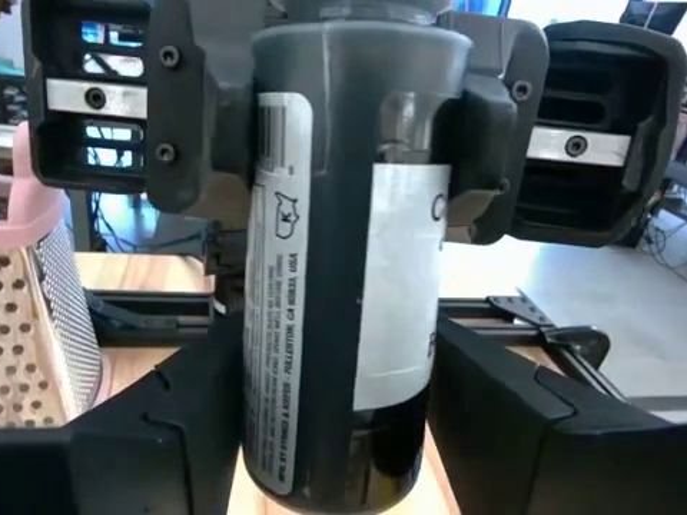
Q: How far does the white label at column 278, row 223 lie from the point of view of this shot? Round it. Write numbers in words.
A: eight centimetres
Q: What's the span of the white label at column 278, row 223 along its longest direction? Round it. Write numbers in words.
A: seven centimetres
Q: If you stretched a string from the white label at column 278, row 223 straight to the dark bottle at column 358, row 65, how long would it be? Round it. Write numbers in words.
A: three centimetres
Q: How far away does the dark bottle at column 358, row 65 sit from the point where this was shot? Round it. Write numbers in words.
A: seven centimetres
